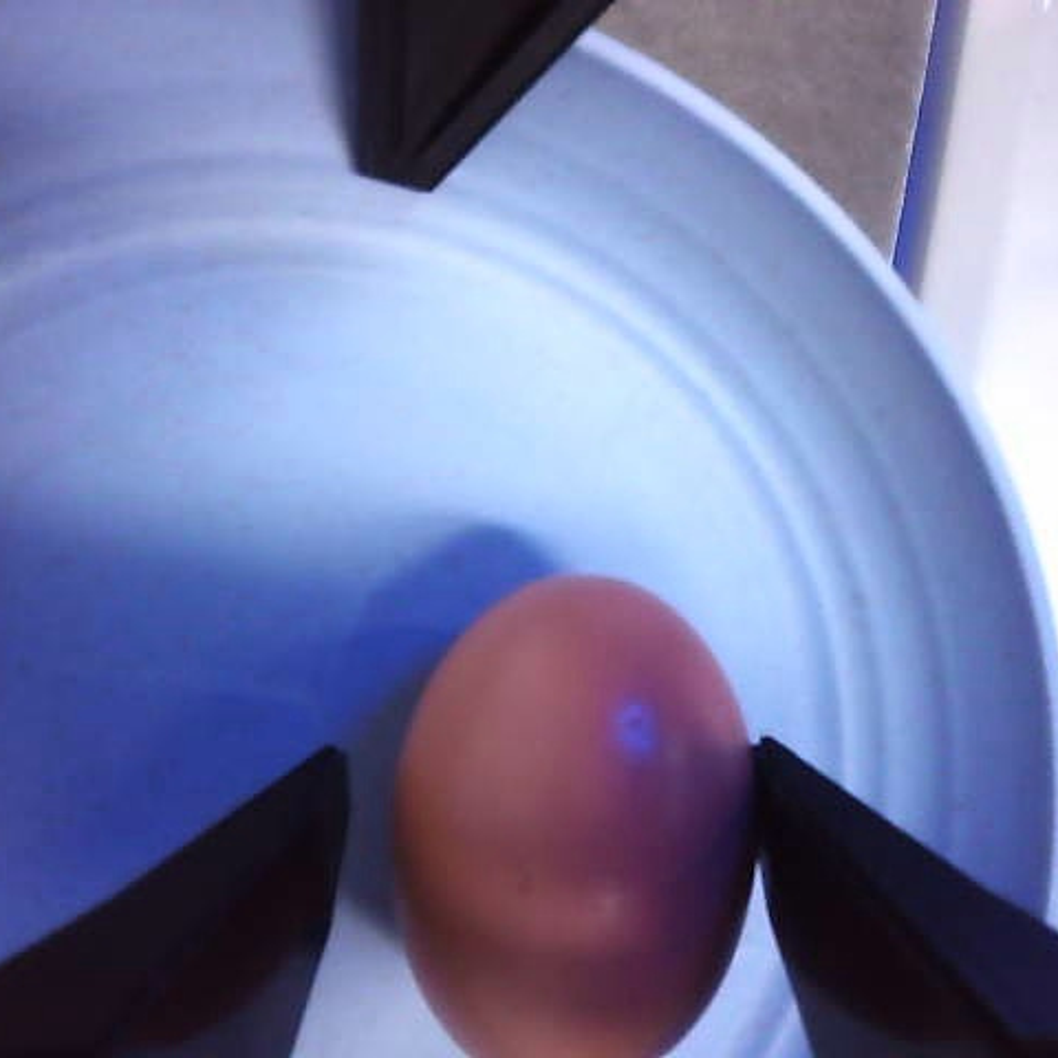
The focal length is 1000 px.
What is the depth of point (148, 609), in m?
0.14
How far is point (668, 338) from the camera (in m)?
0.16
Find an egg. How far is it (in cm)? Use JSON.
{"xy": [576, 812], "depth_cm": 10.3}
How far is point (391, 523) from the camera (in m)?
0.15
